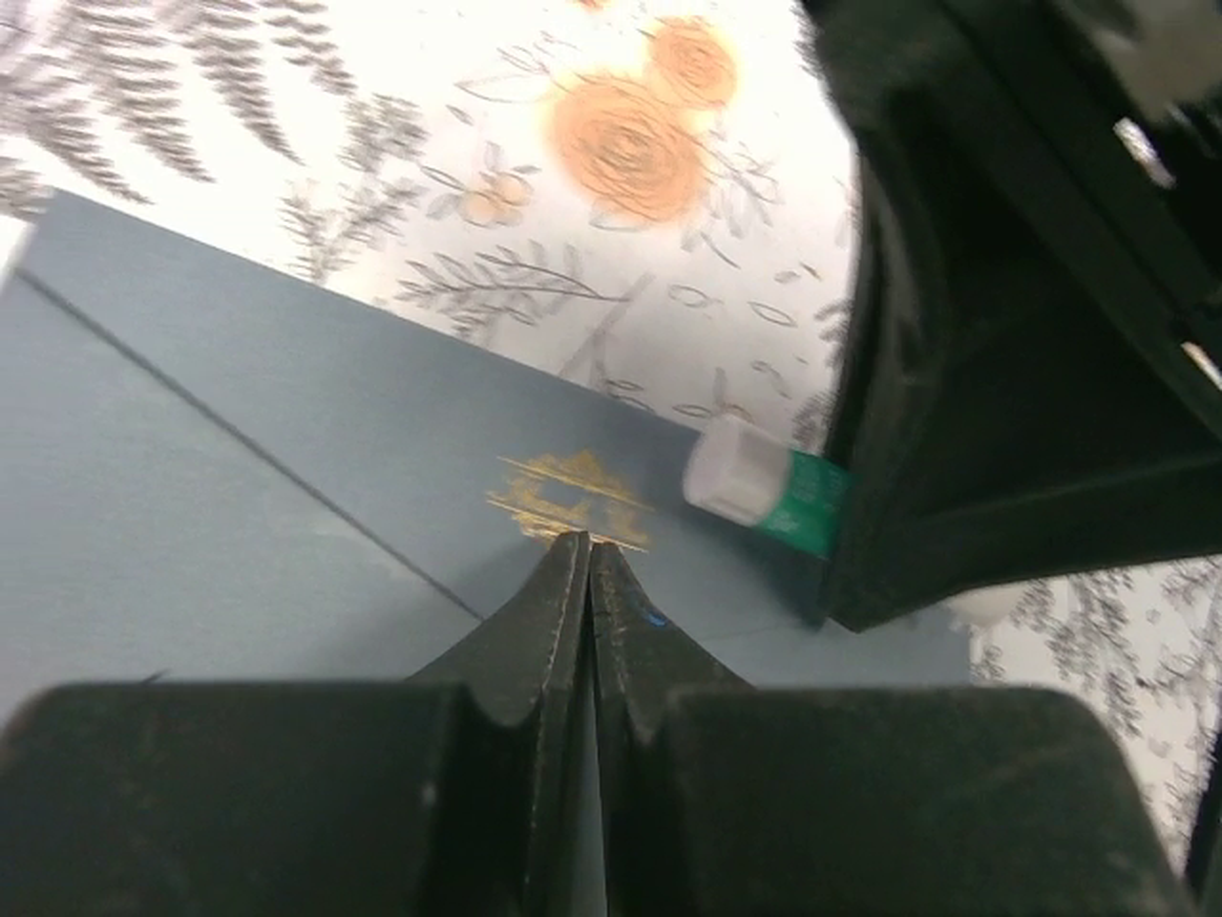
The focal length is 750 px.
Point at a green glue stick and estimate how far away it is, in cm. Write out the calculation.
Location: (774, 488)
Edge pixels: (751, 527), (785, 446)
Apparent size = √((785 − 751)² + (527 − 446)²) = 88 px
Physical size ≈ 1.7 cm
Depth = focal length × physical size / apparent size = 750 × 1.7 / 88 = 14.5 cm
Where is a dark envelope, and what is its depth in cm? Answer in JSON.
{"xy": [270, 478], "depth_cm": 13.5}
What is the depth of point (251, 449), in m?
0.14
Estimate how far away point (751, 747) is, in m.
0.03
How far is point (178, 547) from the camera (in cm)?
12.6
